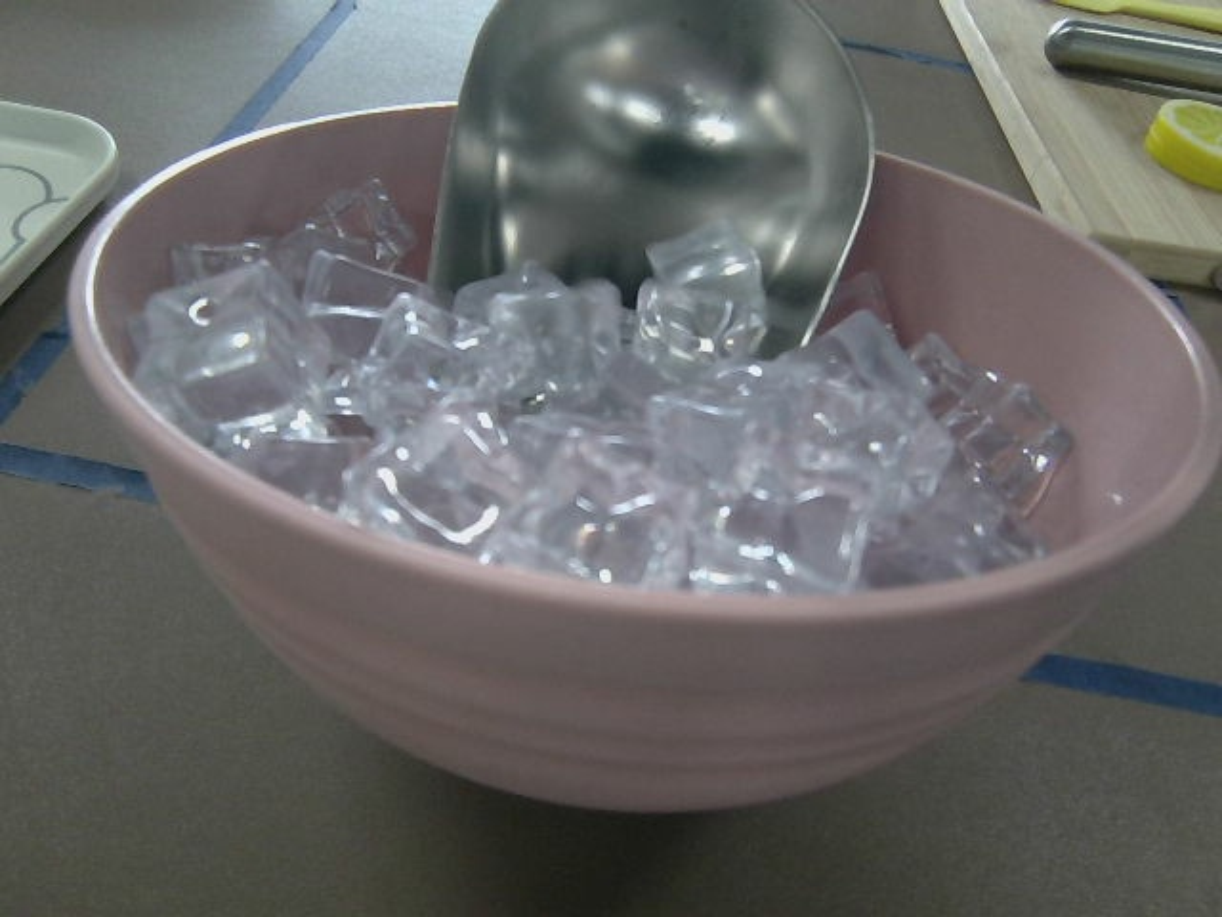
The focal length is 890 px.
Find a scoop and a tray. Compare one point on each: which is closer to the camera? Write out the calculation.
Scoop: pixel (621, 125), depth ≈ 21.6 cm
Tray: pixel (58, 157), depth ≈ 32.8 cm
Comparison: 21.6 < 32.8
Answer: scoop
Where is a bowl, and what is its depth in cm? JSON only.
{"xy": [541, 686], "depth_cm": 10.7}
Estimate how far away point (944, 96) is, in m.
0.476
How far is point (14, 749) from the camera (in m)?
0.191
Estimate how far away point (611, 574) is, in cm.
13.5
